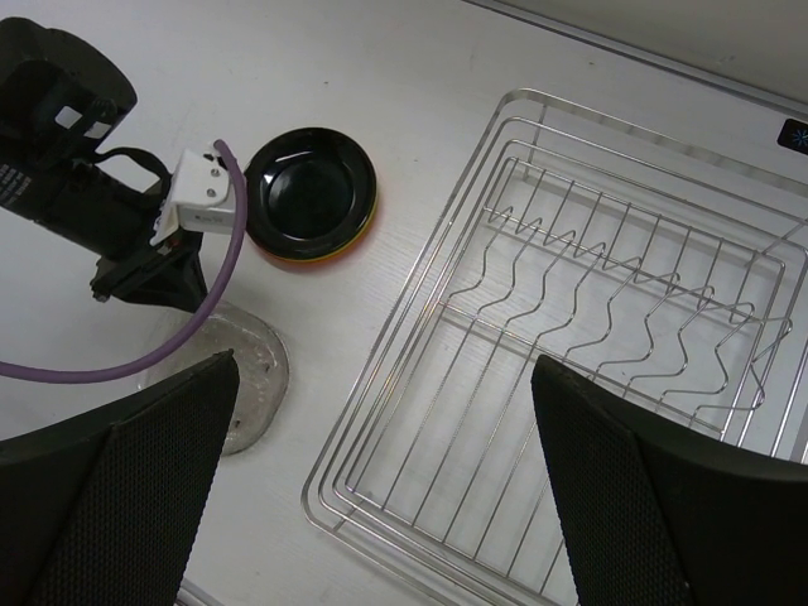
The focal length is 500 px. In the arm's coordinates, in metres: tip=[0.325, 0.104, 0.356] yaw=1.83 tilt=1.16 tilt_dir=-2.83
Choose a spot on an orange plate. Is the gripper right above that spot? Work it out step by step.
Orange plate: at (331, 253)
Going straight down, the gripper lands at: (439, 423)
Error right in the image ~ -0.107 m
Error up in the image ~ 0.168 m
Image right, in the arm's axes = (cos(yaw), sin(yaw)) = (cos(1.83), sin(1.83)) = (-0.256, 0.967)
Image up, in the arm's axes = (-sin(yaw), cos(yaw)) = (-0.967, -0.256)
Move = error right * image right + error up * image up = -0.107 * (-0.256, 0.967) + 0.168 * (-0.967, -0.256) = (-0.135, -0.146) m
New position = tip + move = (0.325, 0.104) + (-0.135, -0.146) = (0.190, -0.042) m
Distance to move = sqrt((-0.135)**2 + (-0.146)**2) = 0.199 m
Lined up (within 0.02 m)? 0.199 >= 0.02, so no
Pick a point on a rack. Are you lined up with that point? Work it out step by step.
Rack: at (429, 253)
Going straight down, the gripper lands at: (439, 423)
Error right in the image ~ -0.009 m
Error up in the image ~ 0.174 m
Image right, in the arm's axes = (cos(yaw), sin(yaw)) = (cos(1.83), sin(1.83)) = (-0.256, 0.967)
Image up, in the arm's axes = (-sin(yaw), cos(yaw)) = (-0.967, -0.256)
Move = error right * image right + error up * image up = -0.009 * (-0.256, 0.967) + 0.174 * (-0.967, -0.256) = (-0.166, -0.053) m
New position = tip + move = (0.325, 0.104) + (-0.166, -0.053) = (0.159, 0.051) m
Distance to move = sqrt((-0.166)**2 + (-0.053)**2) = 0.174 m
Lined up (within 0.02 m)? 0.174 >= 0.02, so no
